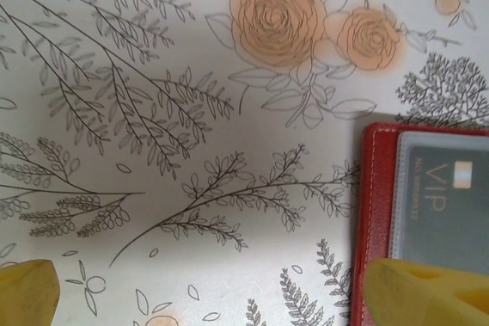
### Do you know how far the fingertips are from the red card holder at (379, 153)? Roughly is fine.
around 3 inches

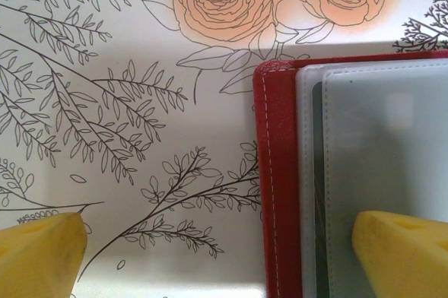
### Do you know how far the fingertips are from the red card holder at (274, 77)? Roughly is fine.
around 2 inches

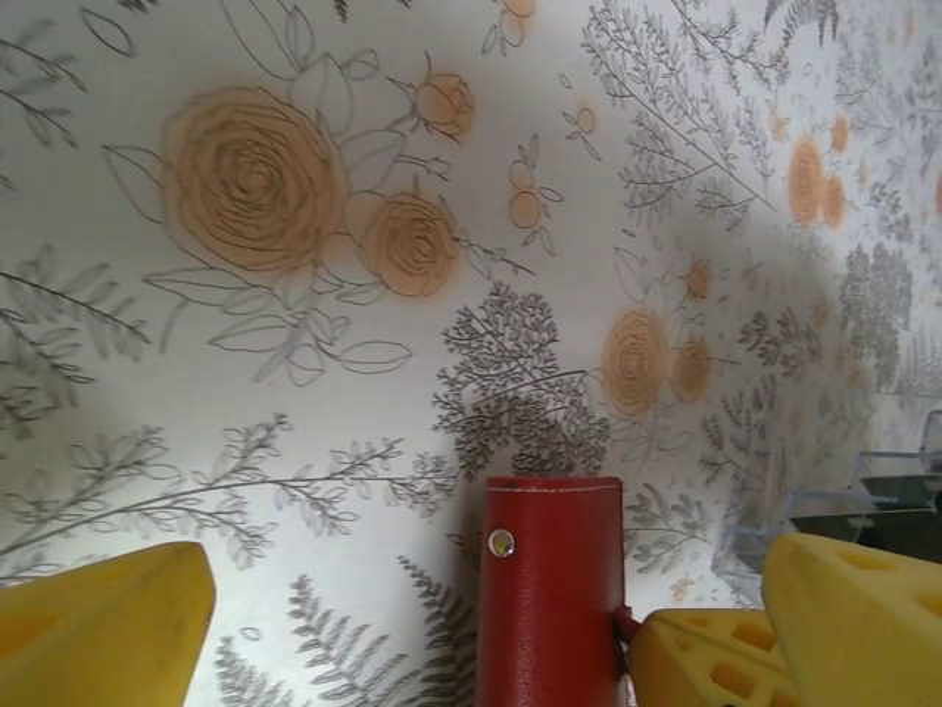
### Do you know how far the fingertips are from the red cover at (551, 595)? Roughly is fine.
around 3 inches

